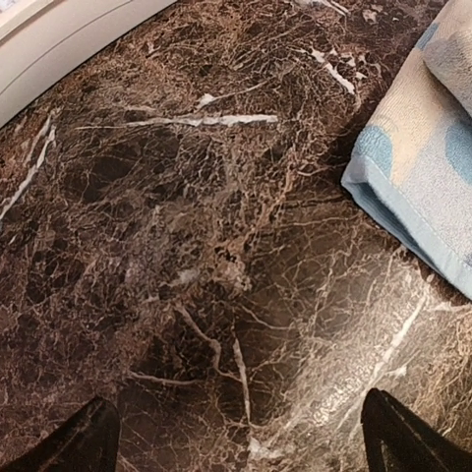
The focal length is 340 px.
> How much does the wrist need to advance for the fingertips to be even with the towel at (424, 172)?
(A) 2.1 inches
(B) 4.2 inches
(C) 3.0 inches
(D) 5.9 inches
(B)
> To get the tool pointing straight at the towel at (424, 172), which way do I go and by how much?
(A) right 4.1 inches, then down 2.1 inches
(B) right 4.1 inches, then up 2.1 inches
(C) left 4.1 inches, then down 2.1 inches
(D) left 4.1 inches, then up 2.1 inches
(B)
